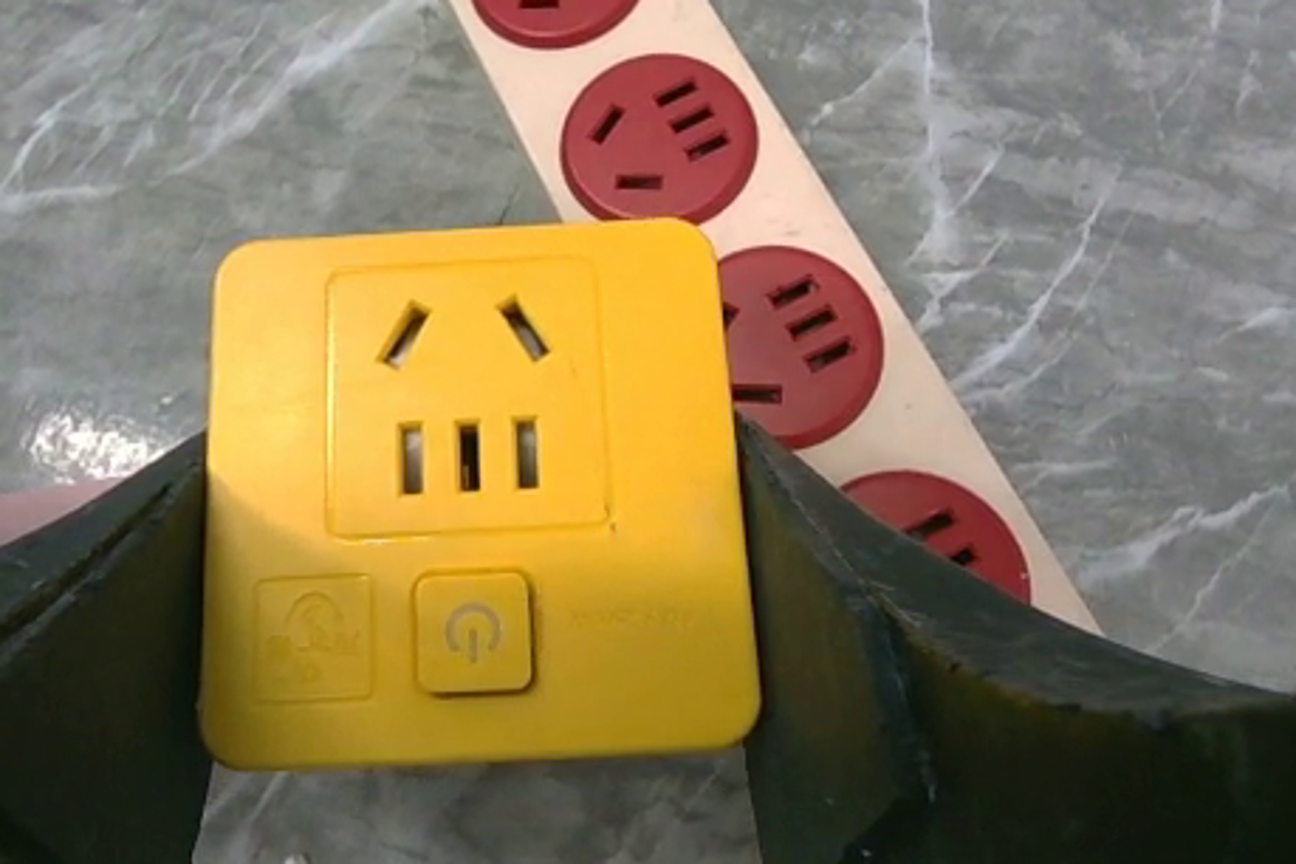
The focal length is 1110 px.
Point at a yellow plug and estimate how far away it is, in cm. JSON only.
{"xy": [475, 501], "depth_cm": 12.0}
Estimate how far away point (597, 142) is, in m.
0.21
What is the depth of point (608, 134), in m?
0.21
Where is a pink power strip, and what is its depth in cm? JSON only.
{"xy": [639, 108], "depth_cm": 20.9}
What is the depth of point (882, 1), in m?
0.25
